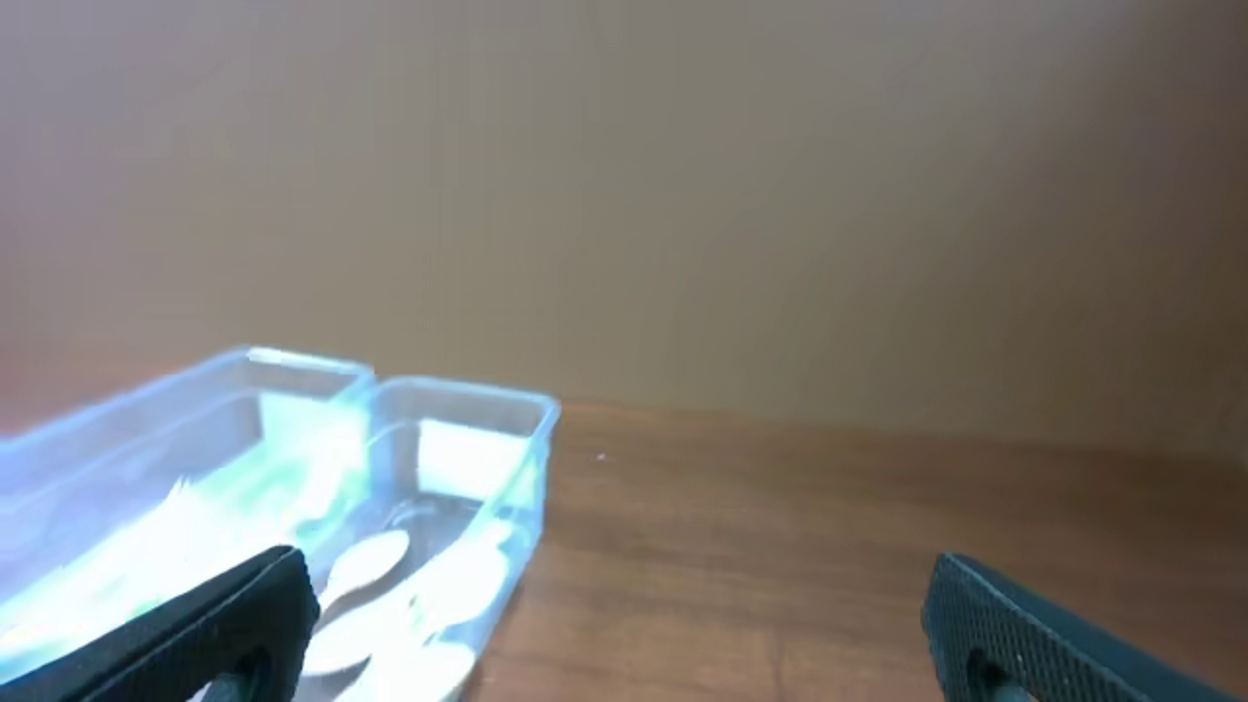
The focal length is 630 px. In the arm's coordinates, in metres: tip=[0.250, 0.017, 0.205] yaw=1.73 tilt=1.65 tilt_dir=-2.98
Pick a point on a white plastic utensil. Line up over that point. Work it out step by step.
White plastic utensil: pixel (371, 558)
Where the gripper would land: below the picture
Error right in the picture ~ -0.149 m
Error up in the picture ~ 0.257 m
Picture right, in the arm's axes = (cos(yaw), sin(yaw)) = (cos(1.73), sin(1.73)) = (-0.159, 0.987)
Picture up, in the arm's axes = (-sin(yaw), cos(yaw)) = (-0.987, -0.159)
Move = error right * picture right + error up * picture up = -0.149 * (-0.159, 0.987) + 0.257 * (-0.987, -0.159) = (-0.230, -0.188) m
Goal = tip + move = (0.250, 0.017) + (-0.230, -0.188) = (0.020, -0.171) m
Length of the move = sqrt((-0.230)**2 + (-0.188)**2) = 0.297 m
Already lined up (within 0.02 m)? 0.297 >= 0.02, so no
